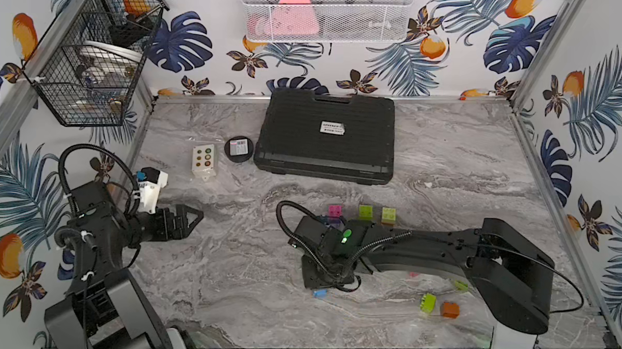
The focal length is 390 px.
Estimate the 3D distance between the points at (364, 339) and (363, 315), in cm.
4.8
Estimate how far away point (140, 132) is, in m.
1.22
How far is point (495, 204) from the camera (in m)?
1.01
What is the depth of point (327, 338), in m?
0.81
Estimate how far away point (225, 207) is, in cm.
100.0
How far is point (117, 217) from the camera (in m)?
0.63
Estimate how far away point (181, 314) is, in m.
0.83
